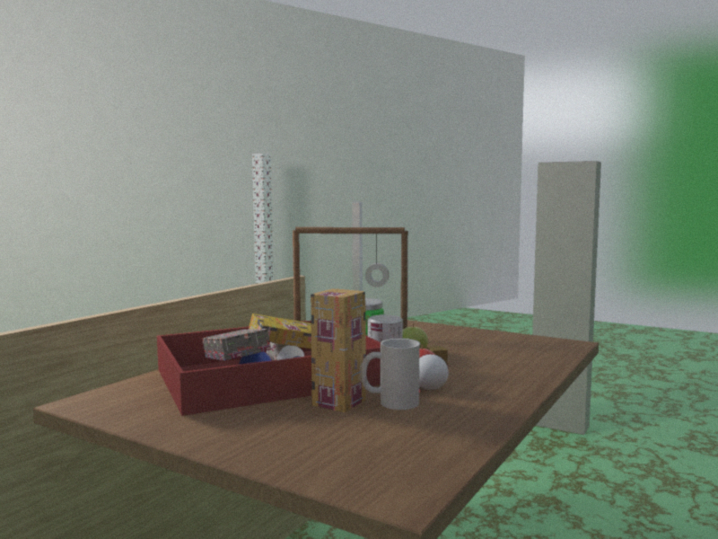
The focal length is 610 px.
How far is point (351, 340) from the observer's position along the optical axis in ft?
3.426

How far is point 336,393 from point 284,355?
23.5 cm

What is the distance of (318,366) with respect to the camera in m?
1.059

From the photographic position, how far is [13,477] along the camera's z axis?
1.213 m

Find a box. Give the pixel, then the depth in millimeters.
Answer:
(237,344), 1089 millimeters

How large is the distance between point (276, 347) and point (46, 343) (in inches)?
18.64

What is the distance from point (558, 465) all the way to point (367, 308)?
1588 mm

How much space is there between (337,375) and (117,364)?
636 millimetres

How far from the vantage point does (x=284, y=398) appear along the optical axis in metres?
1.104

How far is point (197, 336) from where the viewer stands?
131.8 cm

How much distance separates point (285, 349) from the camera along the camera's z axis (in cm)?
125.7

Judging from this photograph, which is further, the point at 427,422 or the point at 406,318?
the point at 406,318

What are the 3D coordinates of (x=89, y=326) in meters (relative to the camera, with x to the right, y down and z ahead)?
(-0.594, 0.126, 1.335)

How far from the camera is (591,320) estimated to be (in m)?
2.785

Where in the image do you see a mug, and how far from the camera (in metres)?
(396, 374), 1.047 metres

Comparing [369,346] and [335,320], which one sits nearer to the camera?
[335,320]

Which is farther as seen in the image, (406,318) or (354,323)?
(406,318)

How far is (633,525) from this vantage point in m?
2.064

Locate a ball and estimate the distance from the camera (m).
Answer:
[432, 372], 1.125 m

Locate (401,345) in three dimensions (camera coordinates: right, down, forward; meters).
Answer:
(0.078, 0.138, 1.107)
